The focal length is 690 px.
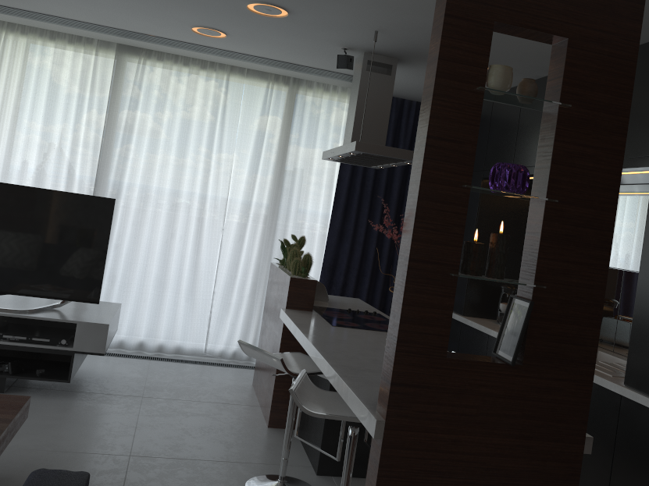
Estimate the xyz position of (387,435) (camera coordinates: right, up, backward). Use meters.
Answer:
(0.20, -0.61, -2.24)

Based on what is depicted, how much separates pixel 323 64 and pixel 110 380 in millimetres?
2823

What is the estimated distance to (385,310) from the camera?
6364 millimetres

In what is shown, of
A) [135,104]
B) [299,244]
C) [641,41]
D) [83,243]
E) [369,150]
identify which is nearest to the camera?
[641,41]

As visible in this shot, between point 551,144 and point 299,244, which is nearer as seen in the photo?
point 551,144

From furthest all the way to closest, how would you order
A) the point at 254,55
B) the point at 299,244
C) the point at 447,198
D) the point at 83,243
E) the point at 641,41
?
the point at 254,55 → the point at 299,244 → the point at 83,243 → the point at 641,41 → the point at 447,198

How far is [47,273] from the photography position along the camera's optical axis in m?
4.56

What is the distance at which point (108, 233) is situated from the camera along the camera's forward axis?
461 centimetres

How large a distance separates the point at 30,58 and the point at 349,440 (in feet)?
14.6

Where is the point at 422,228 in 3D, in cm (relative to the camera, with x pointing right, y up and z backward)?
(32, 5, -222)

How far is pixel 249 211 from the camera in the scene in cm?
608

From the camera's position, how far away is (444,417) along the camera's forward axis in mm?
2274

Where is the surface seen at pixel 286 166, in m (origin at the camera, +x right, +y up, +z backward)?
(-0.34, 0.69, -6.16)

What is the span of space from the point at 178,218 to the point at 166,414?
2.04 meters

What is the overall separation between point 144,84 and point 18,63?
101cm

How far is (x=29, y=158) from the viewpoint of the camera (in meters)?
5.76

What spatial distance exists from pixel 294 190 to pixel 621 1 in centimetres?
413

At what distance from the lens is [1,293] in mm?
4506

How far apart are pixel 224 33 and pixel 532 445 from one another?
3.55 meters

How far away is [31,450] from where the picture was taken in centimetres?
359

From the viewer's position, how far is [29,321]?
480 centimetres

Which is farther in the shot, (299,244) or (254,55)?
(254,55)

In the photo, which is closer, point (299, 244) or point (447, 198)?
point (447, 198)
